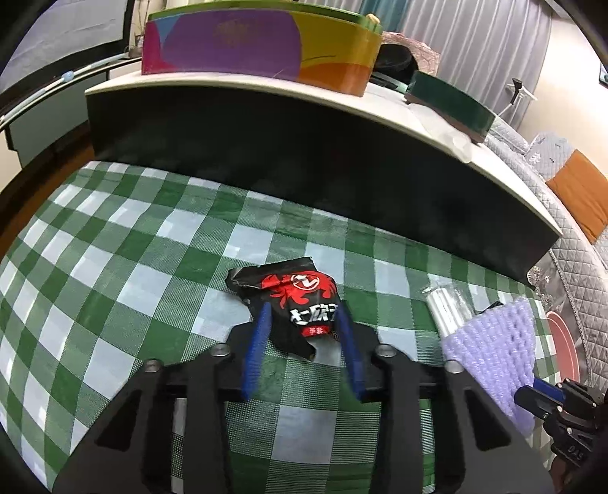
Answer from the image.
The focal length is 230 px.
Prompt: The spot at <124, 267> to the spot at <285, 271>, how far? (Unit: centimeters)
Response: ~11.5 cm.

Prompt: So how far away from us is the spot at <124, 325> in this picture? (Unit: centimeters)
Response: ~10.5 cm.

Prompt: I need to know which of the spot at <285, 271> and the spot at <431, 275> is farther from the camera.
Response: The spot at <431, 275>.

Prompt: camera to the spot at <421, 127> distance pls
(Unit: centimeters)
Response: ~15.2 cm.

